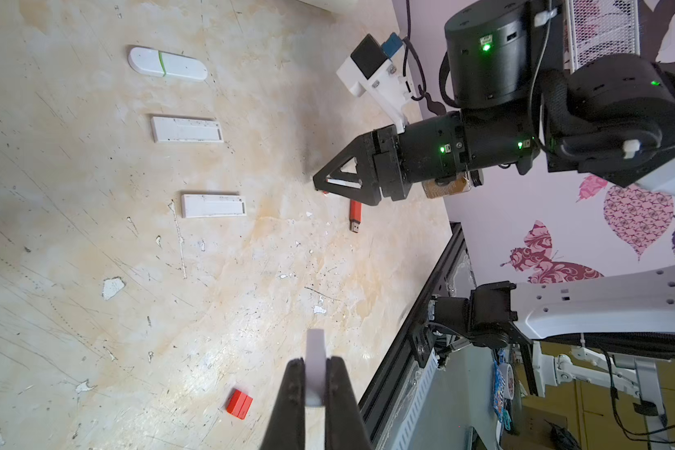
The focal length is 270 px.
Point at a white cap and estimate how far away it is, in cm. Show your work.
Location: (315, 346)
Edges: (315, 328), (315, 407)
Size in the image = 407 - 328 = 79 px
Actual size ≈ 2.6 cm
Distance = focal length * actual size / size in the image = 270 * 2.6 / 79 = 8.9 cm
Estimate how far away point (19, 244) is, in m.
0.151
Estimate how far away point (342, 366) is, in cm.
8.8
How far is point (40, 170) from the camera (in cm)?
16.0
